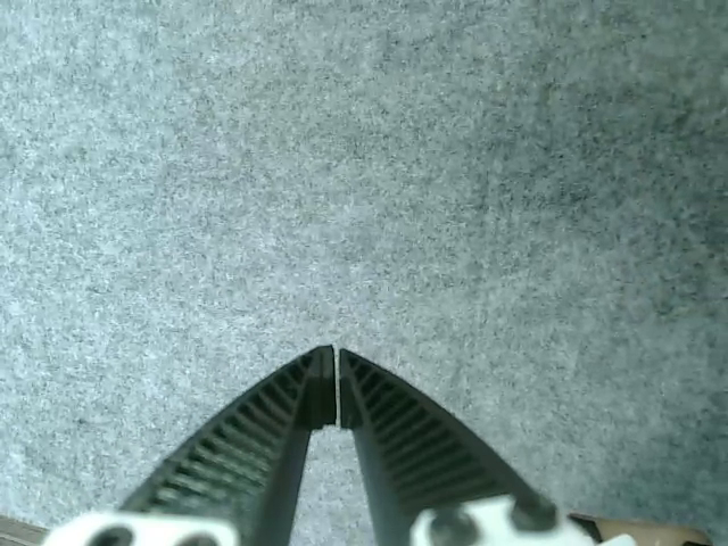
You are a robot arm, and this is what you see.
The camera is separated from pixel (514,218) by 0.248 meters.
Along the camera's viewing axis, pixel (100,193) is 0.294 meters out.
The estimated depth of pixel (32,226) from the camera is 0.306 meters.
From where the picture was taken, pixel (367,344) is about 0.270 meters away.
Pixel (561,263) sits 0.245 meters from the camera.
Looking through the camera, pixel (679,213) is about 0.232 meters away.
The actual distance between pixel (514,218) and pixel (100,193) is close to 0.228 meters.
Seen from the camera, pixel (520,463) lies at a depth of 0.257 meters.
